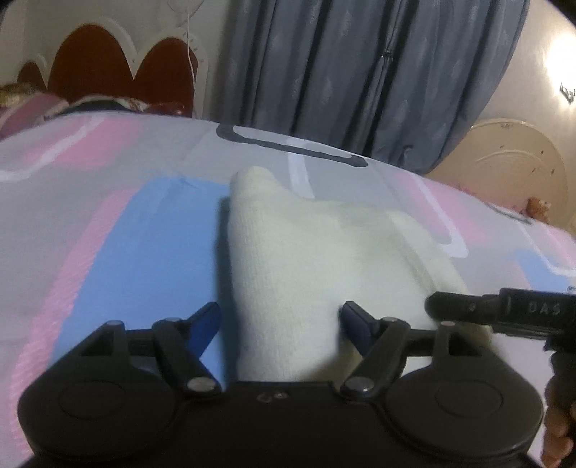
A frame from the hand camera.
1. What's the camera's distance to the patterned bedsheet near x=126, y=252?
About 17.6 cm from the camera.
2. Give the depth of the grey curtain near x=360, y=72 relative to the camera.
Roughly 102.5 cm from the viewpoint.
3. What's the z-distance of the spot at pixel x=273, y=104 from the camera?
108.6 cm.
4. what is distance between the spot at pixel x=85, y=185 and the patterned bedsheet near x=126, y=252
Straight line: 11.0 cm.
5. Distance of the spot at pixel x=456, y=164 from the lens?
Maybe 126.6 cm.
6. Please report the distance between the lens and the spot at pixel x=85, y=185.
That's 21.3 cm.
